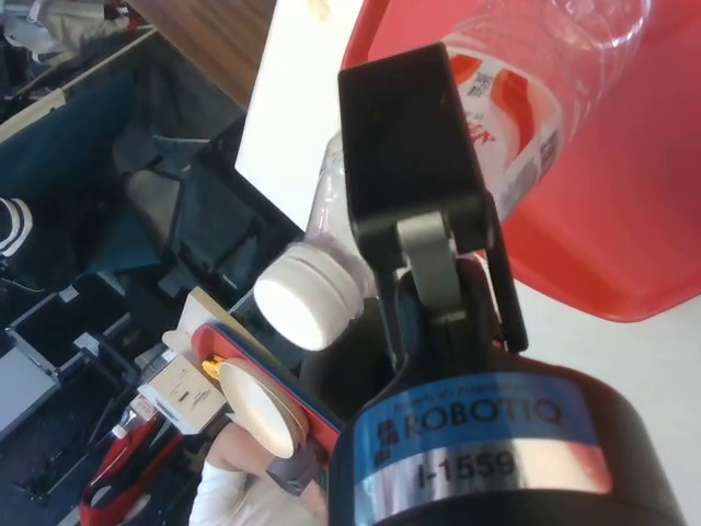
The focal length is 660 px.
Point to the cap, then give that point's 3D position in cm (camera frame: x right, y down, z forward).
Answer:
(312, 297), at (-1.2, 0.7, 20.6)

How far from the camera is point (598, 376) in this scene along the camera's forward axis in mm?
526

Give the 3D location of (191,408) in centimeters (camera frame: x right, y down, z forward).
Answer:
(-33.2, 27.4, 137.3)

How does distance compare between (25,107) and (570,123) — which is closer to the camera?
(570,123)

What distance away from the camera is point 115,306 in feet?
14.183

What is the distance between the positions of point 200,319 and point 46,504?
337.7cm

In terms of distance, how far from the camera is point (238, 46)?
23.01 inches

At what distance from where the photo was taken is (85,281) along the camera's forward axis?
14.179 feet

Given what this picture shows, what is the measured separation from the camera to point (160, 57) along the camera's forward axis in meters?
2.177

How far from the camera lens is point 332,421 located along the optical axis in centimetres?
119.7

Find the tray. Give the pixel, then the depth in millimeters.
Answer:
(646,219), 391 millimeters

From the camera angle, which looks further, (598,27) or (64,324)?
(64,324)

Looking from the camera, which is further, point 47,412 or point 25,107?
point 47,412

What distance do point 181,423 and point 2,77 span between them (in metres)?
1.409

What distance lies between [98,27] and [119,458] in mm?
1526

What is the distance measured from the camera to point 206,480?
69.15 inches

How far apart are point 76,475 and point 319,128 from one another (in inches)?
162.99

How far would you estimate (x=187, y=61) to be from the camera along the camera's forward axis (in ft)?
6.864

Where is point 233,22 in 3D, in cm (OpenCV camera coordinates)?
(-10.0, -21.2, 56.5)
